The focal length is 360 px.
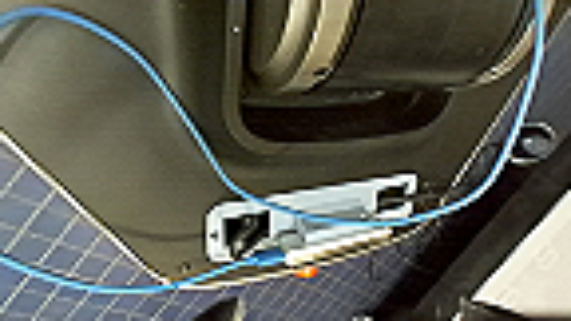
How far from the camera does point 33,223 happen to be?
54.0cm

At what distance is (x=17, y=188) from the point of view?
0.509 m

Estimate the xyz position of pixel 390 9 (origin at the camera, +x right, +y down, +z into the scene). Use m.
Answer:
(0.051, -0.074, 0.176)

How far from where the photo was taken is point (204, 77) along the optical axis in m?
0.231

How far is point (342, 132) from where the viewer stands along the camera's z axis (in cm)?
29.4

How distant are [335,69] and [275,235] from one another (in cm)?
16.7

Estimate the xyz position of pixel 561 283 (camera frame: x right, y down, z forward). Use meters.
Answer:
(0.646, 0.288, 0.808)

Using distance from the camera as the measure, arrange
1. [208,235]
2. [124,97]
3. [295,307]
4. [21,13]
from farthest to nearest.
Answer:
[295,307] → [208,235] → [124,97] → [21,13]

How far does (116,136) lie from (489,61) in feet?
0.811

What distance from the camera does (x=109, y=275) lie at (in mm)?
636

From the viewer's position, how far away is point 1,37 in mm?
185

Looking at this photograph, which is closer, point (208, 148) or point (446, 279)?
point (208, 148)

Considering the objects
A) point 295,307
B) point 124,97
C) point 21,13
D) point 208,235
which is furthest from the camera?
point 295,307

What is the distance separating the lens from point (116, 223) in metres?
0.243

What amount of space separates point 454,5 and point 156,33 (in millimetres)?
170

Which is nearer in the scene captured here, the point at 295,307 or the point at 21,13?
the point at 21,13

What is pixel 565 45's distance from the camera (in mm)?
1017

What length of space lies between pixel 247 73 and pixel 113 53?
0.263 feet

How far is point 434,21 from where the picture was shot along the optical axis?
19.3 centimetres

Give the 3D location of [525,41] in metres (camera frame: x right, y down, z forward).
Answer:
(0.157, -0.078, 0.233)

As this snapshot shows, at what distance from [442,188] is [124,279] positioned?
22.46 inches

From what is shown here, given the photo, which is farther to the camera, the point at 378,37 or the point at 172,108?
the point at 172,108

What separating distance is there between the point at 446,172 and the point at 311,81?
265mm
